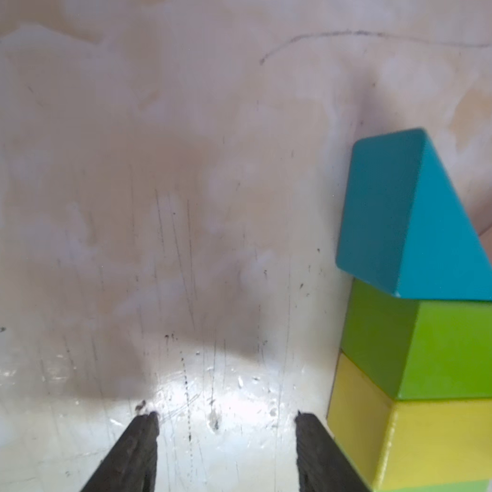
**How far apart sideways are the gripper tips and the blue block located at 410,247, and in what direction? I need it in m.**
right by 0.050 m

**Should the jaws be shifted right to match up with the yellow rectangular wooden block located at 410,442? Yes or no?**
yes

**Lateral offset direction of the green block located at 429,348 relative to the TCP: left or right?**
right

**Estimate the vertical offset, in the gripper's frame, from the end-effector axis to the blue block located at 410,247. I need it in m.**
up by 0.052 m

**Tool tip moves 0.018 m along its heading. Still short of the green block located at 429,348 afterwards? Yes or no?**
no

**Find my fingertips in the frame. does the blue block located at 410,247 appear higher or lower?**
higher

